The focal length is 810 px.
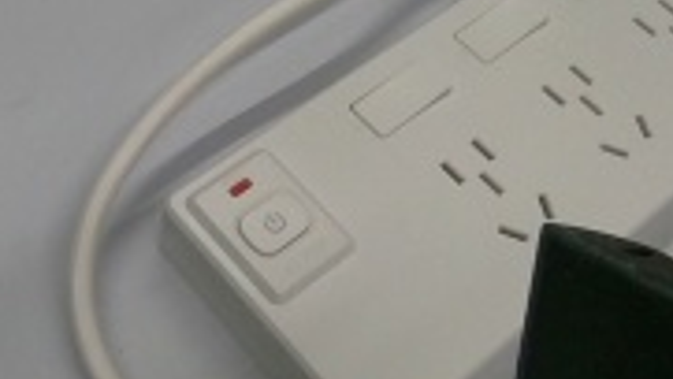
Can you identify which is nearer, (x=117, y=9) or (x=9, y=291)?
(x=9, y=291)

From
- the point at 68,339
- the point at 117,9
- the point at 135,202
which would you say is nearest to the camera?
the point at 68,339

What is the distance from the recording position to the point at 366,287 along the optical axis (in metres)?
0.21

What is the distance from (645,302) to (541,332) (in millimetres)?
16

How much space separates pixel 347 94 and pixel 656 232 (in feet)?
0.34

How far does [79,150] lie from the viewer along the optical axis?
0.798 ft

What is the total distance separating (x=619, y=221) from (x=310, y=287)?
3.50 inches

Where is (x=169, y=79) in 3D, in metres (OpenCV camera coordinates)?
(-0.055, -0.036, 0.263)

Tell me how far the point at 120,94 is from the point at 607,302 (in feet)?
0.63

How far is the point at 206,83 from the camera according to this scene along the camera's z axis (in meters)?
0.24

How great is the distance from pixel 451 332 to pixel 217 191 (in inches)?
2.78

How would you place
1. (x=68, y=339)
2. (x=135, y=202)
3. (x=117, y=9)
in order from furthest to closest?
(x=117, y=9) → (x=135, y=202) → (x=68, y=339)

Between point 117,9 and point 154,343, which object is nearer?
point 154,343

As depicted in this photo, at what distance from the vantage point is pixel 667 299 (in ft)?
0.30

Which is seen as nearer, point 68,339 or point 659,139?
point 68,339

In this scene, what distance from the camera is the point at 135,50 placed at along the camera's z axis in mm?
266

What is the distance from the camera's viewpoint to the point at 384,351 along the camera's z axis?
20.7 cm

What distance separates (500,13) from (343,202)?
0.09m

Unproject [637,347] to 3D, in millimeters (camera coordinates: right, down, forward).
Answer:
(31, 17, 93)

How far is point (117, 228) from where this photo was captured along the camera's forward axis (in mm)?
233

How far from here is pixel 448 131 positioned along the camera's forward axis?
24.3 centimetres

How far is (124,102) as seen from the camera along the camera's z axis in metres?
0.26

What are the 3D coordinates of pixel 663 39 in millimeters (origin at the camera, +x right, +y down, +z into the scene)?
(96, -45, 276)
